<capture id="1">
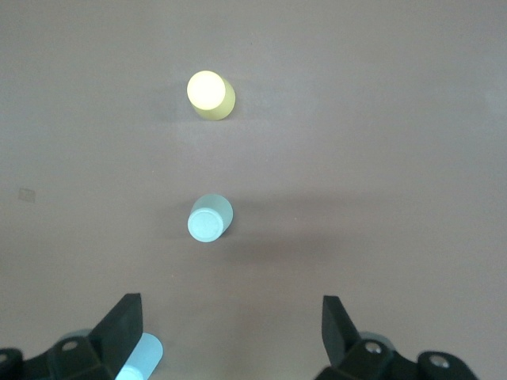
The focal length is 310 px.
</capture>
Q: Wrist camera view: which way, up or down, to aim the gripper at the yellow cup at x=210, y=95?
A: up
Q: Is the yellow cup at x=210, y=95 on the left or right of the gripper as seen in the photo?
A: left
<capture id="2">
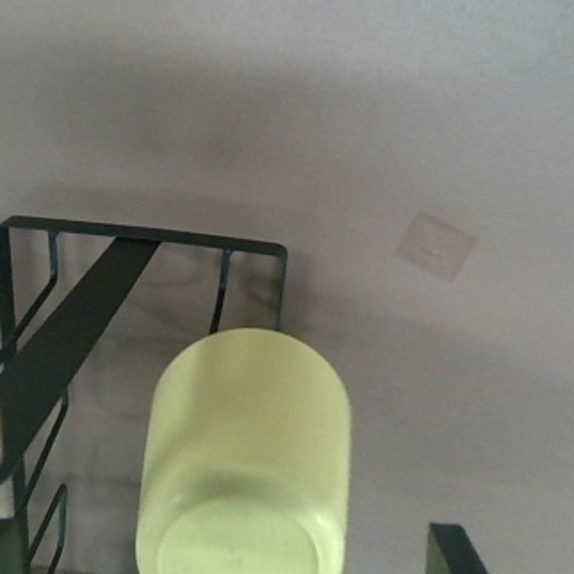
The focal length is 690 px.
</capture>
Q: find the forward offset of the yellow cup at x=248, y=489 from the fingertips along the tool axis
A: 2.1 centimeters
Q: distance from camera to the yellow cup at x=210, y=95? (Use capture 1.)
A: 44.7 centimeters
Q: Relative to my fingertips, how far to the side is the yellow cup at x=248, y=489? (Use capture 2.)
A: 0.3 centimeters right
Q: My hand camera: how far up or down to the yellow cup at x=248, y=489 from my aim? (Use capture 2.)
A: 0.4 centimeters up
